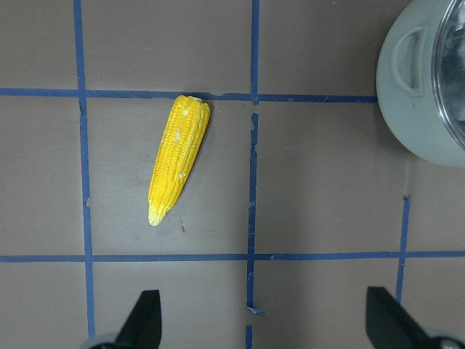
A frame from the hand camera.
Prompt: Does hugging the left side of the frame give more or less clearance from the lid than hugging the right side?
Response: more

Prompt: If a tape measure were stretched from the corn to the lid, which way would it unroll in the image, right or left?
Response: right

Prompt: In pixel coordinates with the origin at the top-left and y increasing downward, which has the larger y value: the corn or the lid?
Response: the corn

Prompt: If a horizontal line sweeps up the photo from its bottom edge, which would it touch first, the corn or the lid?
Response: the corn

